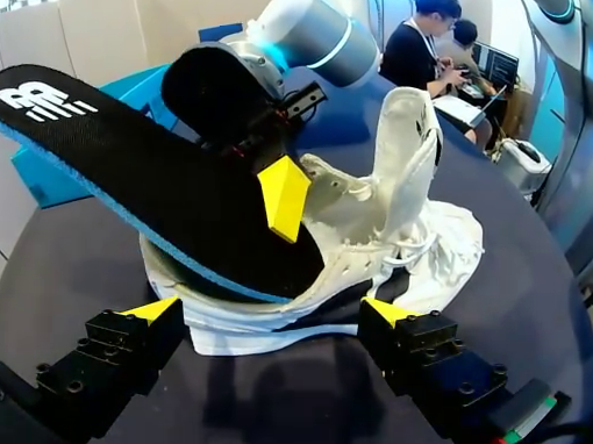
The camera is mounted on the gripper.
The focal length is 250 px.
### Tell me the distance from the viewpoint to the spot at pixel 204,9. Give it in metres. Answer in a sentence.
The estimated depth of the spot at pixel 204,9 from the camera is 1.48 metres.

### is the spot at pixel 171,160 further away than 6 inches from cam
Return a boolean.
False

